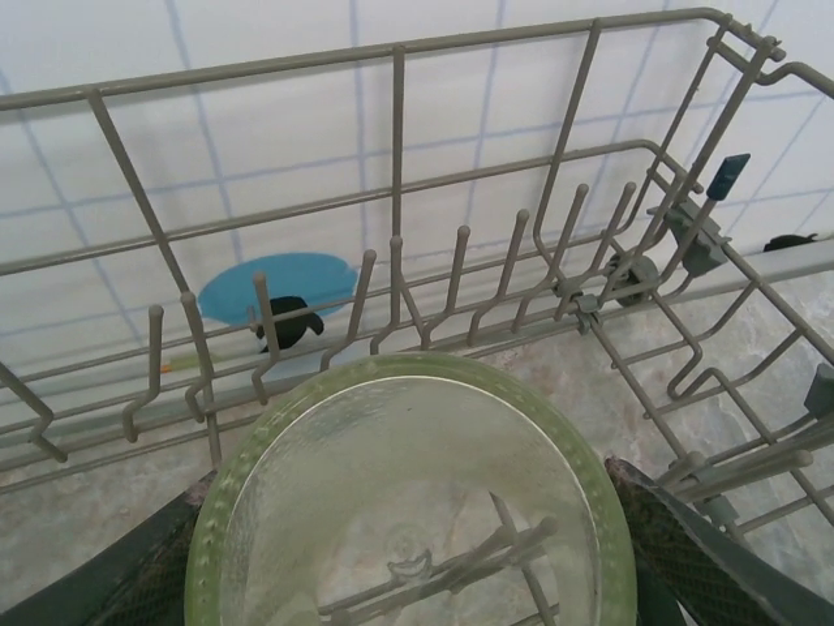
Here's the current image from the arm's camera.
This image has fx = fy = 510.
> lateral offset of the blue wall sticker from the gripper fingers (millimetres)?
58 millimetres to the left
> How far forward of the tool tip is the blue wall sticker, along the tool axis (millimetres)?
200 millimetres
